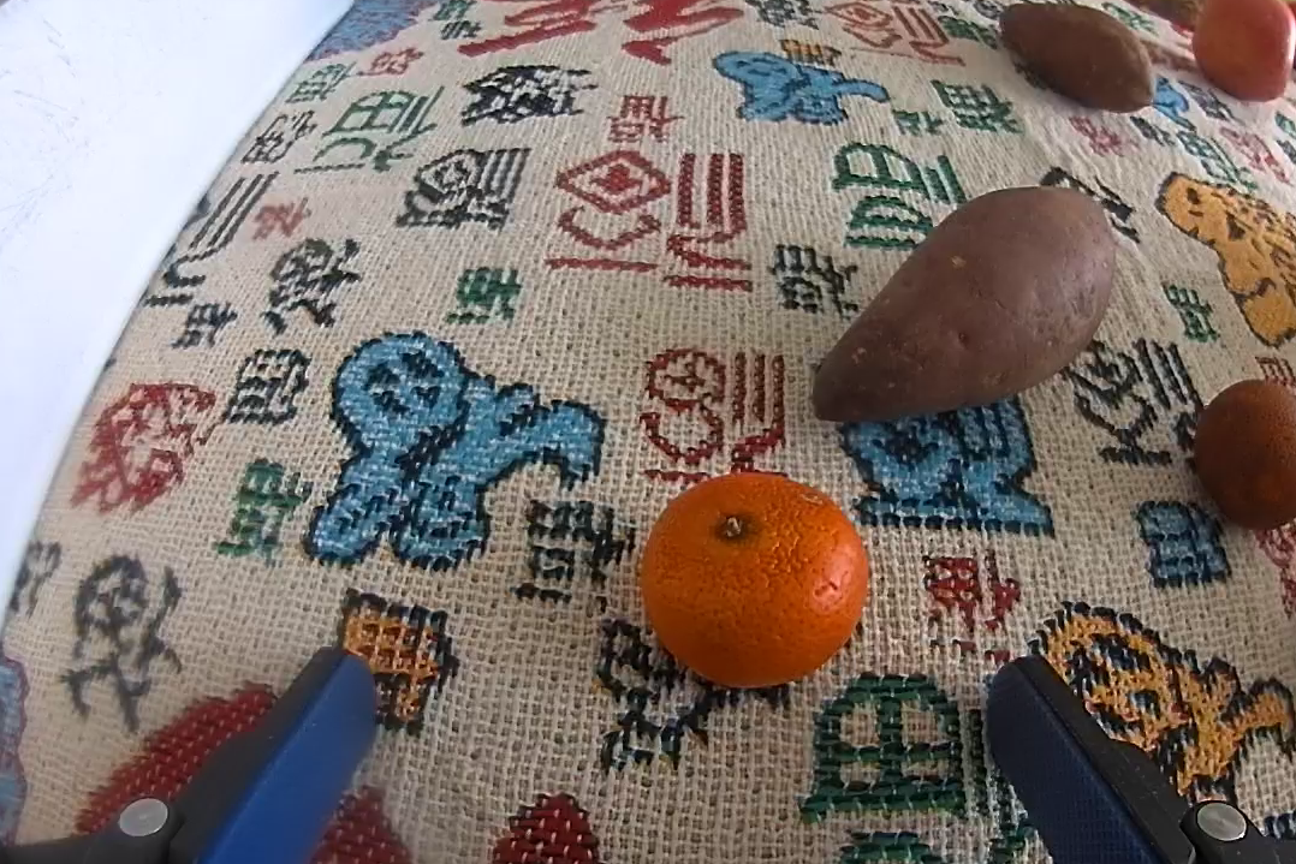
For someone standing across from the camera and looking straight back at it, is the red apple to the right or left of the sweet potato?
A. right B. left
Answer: B.
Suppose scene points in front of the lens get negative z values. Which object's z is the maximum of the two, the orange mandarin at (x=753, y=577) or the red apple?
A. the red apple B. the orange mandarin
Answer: B.
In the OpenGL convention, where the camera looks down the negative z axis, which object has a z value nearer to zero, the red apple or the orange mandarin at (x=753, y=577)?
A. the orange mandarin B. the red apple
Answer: A.
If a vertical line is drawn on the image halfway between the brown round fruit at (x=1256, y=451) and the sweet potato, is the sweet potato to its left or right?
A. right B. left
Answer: B.
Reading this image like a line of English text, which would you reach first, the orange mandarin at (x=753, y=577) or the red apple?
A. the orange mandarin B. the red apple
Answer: A.
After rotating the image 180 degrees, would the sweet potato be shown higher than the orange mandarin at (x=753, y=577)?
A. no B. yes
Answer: A.
